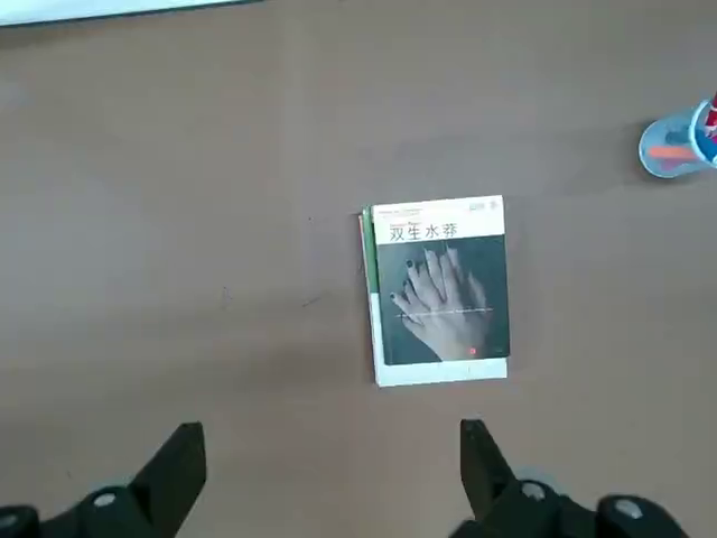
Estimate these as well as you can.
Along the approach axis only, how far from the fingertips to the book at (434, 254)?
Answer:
Approx. 0.408 meters.
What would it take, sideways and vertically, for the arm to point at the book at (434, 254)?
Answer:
Right: 0.102 meters, then up: 0.028 meters.
